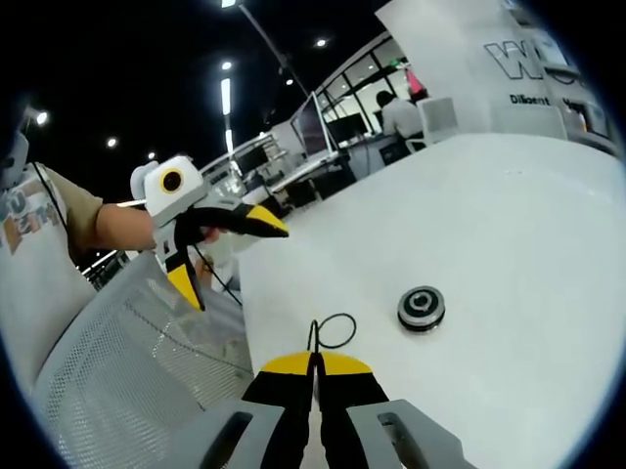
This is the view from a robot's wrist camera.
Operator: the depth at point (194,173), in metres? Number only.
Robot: 0.199
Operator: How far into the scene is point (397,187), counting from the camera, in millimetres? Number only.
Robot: 458
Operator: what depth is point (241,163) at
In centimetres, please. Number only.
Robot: 298.6
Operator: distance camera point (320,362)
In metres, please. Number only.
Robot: 0.090
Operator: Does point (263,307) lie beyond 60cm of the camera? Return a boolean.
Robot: false
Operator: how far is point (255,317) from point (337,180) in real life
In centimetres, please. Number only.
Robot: 219.8
